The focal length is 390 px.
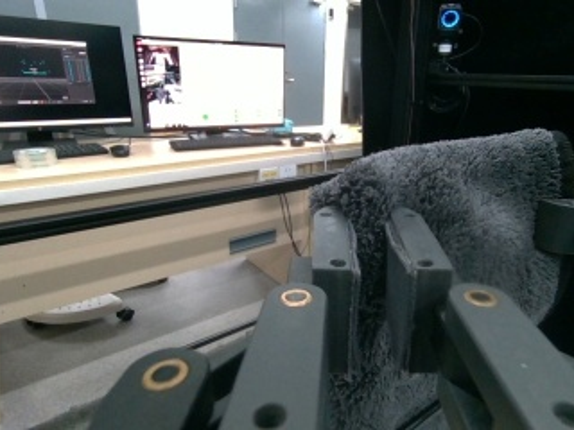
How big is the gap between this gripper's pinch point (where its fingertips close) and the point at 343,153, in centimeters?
156.1

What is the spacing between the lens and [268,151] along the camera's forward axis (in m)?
1.520

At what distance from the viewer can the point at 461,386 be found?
2.28 inches

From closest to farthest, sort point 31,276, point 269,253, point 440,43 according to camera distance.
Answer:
point 31,276 < point 440,43 < point 269,253

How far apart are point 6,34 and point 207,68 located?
24.92 inches

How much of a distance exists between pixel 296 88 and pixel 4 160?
4.177 meters

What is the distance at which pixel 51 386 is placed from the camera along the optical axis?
1.352 m

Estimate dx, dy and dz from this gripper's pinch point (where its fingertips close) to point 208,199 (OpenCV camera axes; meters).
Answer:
(-0.224, -0.047, 0.942)

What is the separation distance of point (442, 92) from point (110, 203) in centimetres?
116.2

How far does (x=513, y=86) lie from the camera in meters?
1.132

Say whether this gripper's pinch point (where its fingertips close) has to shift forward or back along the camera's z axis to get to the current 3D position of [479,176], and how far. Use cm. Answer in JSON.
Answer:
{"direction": "forward", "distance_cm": 4.6}

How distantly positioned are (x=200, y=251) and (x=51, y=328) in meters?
0.732

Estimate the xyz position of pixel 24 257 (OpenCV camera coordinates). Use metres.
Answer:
(-0.740, 0.119, 1.163)

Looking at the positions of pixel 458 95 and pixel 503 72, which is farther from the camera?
pixel 458 95

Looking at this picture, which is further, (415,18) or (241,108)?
(241,108)

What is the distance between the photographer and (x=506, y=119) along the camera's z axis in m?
1.216

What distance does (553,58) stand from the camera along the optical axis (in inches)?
42.17

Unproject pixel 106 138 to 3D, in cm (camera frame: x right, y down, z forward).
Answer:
(-69.0, -29.5, 156.0)

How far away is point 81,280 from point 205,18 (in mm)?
3462

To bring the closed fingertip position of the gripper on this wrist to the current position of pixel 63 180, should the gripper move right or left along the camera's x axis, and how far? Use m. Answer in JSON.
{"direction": "left", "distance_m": 0.633}

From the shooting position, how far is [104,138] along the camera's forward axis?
61.38 inches

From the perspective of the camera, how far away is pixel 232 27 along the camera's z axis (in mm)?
4297

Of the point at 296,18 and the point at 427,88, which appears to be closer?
the point at 427,88

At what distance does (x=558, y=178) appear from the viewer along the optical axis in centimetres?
16.5

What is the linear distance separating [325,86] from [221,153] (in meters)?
4.083

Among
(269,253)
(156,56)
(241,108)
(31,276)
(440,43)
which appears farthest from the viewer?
(269,253)

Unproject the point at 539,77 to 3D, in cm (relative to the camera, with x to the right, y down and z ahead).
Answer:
(73.6, -40.1, 106.4)
